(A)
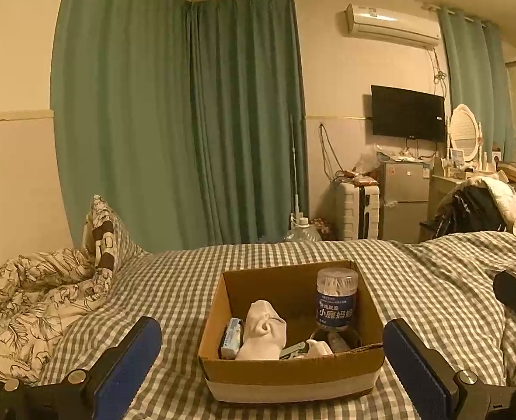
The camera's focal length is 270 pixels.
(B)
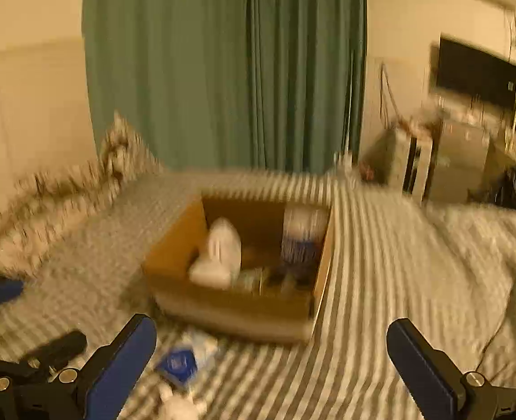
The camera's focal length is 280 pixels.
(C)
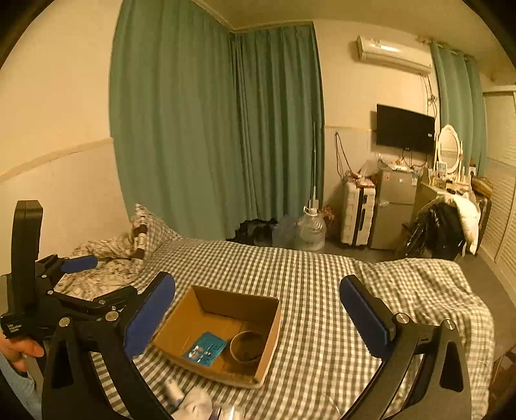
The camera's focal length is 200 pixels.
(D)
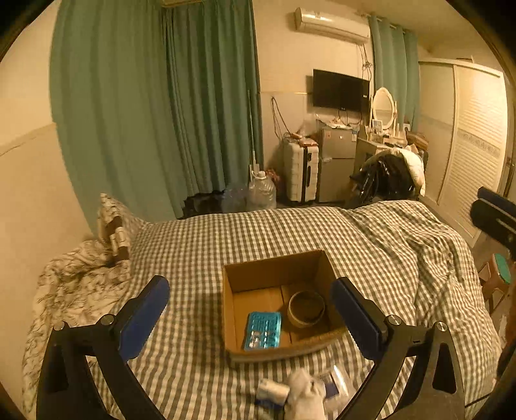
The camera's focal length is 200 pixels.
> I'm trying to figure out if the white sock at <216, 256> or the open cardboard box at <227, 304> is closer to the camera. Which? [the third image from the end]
the open cardboard box
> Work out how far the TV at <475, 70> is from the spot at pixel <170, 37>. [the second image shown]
About 81.8 in apart.
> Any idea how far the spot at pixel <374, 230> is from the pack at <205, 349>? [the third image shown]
I get 70.8 in.
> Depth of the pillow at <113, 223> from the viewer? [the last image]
Its depth is about 18.4 in.
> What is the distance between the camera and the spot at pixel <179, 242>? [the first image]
Close to 69.1 in.
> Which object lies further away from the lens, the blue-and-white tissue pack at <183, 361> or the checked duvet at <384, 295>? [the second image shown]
That would be the checked duvet.
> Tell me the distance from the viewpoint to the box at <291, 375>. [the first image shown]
That's 9.9 in.
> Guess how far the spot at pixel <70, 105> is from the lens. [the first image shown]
Maybe 29.0 in.
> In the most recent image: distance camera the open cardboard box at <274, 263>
It's roughly 16.3 in from the lens.
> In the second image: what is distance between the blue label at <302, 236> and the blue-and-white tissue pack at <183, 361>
I'd say 8.8 in.
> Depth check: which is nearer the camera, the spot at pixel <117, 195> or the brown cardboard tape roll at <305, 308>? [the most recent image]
The closer one is the brown cardboard tape roll at <305, 308>.
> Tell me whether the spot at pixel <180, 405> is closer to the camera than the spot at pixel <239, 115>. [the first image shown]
yes
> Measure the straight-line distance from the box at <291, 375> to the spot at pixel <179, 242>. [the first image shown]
Looks like 63.3 in.
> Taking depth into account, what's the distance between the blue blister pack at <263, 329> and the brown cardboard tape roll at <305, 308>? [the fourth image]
It comes to 4.1 in.
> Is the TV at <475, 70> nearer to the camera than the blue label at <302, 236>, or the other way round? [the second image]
The blue label is nearer the lens.
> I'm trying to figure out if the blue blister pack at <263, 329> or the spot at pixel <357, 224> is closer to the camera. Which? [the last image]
I'd say the blue blister pack at <263, 329>.
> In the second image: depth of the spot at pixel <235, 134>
About 82.2 in from the camera.
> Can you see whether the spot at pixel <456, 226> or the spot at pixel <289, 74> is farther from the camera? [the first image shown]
The spot at pixel <289, 74>.
